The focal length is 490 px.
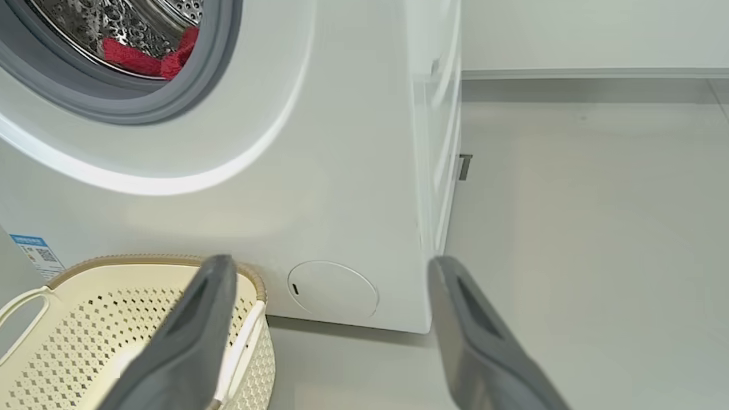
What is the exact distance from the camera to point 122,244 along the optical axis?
1.811 ft

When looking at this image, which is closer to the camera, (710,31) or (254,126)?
(254,126)

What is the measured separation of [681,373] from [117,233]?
624 millimetres

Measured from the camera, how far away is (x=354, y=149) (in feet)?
1.334

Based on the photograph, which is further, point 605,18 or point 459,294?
point 605,18

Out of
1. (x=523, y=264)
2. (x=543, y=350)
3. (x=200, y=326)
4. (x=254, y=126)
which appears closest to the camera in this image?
(x=200, y=326)

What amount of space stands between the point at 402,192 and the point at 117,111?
0.924 ft

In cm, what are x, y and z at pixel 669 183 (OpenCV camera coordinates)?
(44.8, -3.1, 76.9)

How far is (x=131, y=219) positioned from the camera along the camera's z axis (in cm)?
52.0

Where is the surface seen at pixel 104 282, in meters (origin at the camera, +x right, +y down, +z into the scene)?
(-0.302, 0.090, 0.537)

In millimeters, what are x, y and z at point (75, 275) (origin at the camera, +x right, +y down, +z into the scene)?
(-327, 80, 518)

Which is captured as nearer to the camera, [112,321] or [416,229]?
[416,229]

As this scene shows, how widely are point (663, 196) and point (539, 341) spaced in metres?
0.342

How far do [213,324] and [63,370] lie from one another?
549mm

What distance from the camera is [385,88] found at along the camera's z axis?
1.208ft

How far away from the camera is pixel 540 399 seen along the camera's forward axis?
0.071 metres

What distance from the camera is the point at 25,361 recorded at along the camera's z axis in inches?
18.19

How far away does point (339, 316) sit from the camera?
0.554 m

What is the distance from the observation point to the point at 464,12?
2.923 feet

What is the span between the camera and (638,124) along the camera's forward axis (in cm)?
90.1

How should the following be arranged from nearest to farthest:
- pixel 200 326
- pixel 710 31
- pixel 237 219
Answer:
pixel 200 326 < pixel 237 219 < pixel 710 31

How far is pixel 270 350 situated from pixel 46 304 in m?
0.258

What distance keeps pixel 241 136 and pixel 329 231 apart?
12.2 cm
